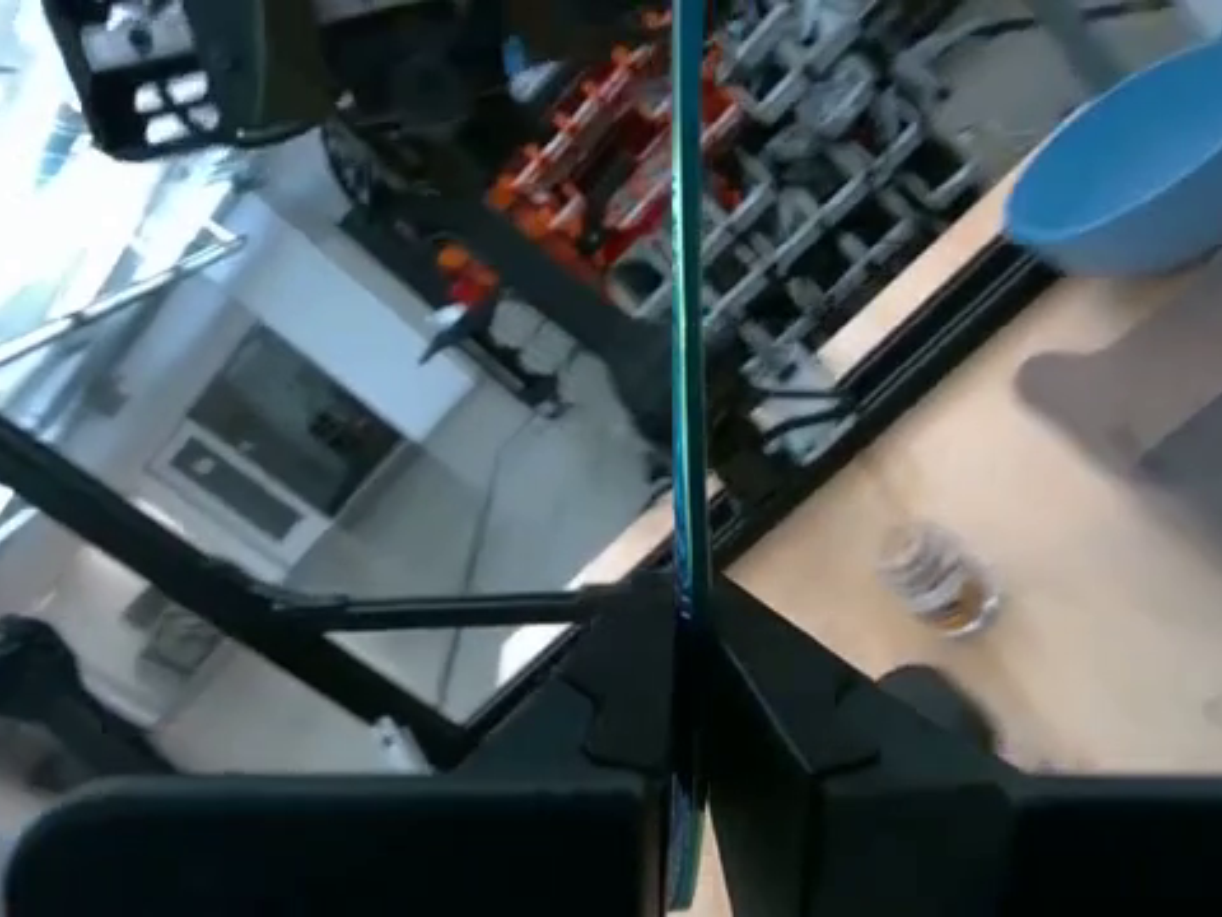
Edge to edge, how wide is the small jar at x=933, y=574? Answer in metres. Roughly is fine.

~0.04 m

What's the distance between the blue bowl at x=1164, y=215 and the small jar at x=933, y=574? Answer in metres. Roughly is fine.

~0.22 m

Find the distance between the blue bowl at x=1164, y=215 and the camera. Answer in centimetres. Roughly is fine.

~42 cm

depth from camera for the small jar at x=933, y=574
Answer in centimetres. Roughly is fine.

~40 cm

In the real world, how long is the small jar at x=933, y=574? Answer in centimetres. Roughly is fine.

~7 cm

